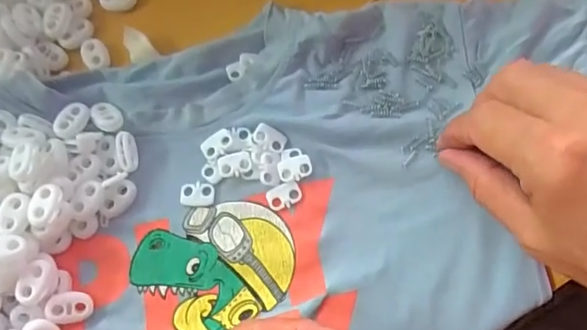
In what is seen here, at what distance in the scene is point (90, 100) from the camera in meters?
0.293

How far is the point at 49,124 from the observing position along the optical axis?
28.1cm

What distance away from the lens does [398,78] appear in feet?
0.960

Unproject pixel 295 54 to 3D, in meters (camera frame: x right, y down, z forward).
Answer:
(0.001, -0.063, 0.292)

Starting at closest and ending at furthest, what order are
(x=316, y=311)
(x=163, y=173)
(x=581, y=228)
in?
(x=581, y=228), (x=316, y=311), (x=163, y=173)

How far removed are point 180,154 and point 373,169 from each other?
4.24 inches

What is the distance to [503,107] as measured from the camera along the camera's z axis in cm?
22.8

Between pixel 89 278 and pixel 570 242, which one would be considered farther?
pixel 89 278

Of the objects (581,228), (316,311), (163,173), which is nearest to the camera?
(581,228)

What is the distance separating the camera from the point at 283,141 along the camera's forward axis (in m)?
0.285

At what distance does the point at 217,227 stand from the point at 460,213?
12.9 centimetres

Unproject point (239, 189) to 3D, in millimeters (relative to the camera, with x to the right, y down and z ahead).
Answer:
(-30, 14, 280)

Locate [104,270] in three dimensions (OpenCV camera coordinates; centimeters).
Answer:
(-10.0, 5.6, 27.0)

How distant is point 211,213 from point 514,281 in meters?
0.160

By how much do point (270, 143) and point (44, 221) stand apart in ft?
0.397

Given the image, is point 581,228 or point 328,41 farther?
point 328,41

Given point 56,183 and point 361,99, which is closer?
point 56,183

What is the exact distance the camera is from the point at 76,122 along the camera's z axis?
0.925 ft

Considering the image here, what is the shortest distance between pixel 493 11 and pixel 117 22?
228 mm

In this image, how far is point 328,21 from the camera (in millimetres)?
293

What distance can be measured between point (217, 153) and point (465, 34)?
0.158m

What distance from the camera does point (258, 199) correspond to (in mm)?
277

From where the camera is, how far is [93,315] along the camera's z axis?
26.3 centimetres
